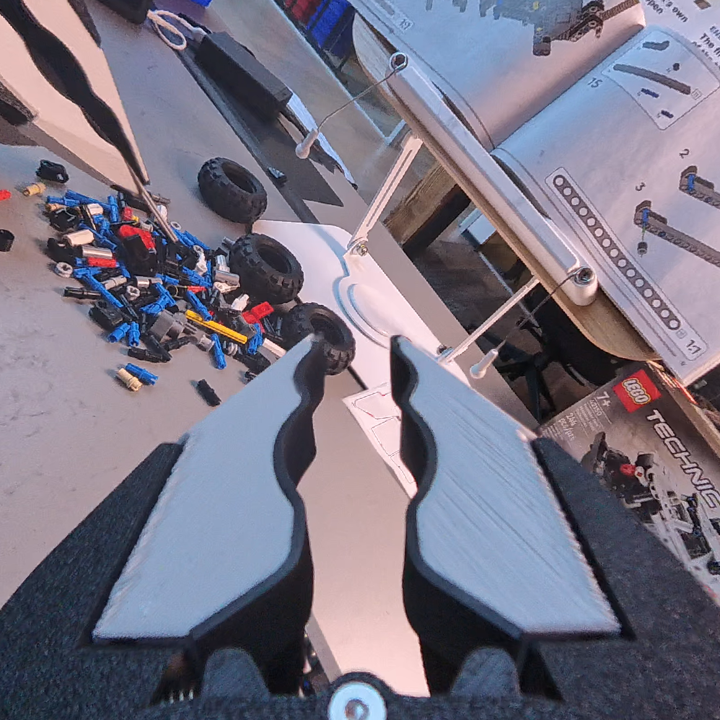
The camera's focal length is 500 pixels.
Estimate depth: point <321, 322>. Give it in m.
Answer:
0.367 m
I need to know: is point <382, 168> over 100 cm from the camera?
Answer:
yep
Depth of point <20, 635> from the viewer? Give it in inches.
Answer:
2.4 in
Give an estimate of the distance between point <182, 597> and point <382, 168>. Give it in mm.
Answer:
3832 mm
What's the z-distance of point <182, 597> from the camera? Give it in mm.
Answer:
65 mm
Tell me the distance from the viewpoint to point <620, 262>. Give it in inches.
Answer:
12.3 in
